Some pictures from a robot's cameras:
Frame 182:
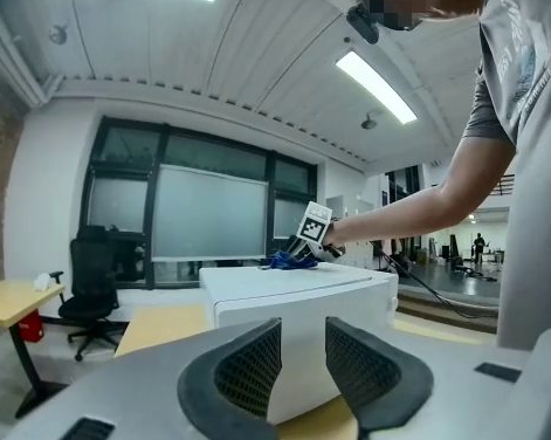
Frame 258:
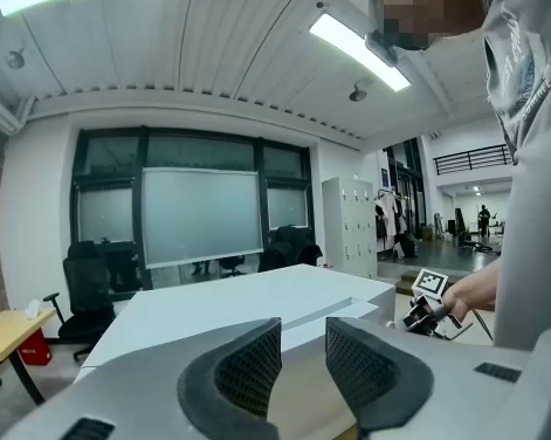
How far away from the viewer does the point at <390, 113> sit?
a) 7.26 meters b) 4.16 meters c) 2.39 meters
c)
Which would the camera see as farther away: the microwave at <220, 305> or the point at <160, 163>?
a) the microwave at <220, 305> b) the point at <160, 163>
b)
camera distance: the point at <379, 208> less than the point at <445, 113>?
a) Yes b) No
b)
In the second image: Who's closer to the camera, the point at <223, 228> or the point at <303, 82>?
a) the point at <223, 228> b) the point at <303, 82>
b)
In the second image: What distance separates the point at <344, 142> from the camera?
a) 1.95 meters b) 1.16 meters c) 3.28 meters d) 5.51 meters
c)
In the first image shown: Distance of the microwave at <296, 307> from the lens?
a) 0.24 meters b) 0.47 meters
a)
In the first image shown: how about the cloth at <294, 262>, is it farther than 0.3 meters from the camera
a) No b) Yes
b)
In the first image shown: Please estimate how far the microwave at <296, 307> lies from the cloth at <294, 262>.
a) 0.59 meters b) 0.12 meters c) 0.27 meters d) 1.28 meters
c)
